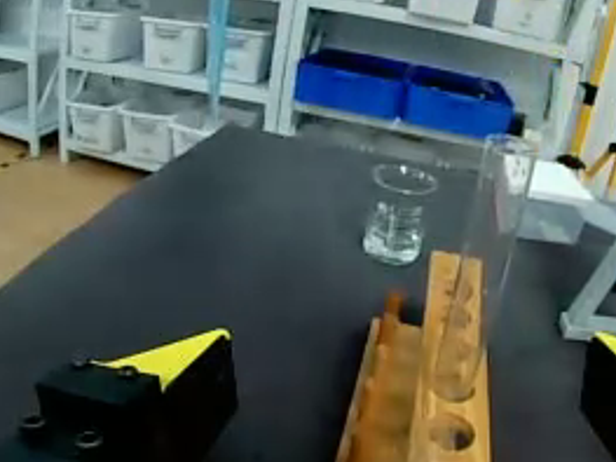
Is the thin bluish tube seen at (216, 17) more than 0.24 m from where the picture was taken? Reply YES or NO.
NO
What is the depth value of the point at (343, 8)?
Looks like 174.2 cm.
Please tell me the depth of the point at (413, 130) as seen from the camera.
About 183.5 cm.
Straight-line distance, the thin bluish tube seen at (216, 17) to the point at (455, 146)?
That's roughly 212.5 cm.
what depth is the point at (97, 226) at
That's 48.3 cm.
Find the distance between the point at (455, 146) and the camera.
Looks like 215.4 cm.
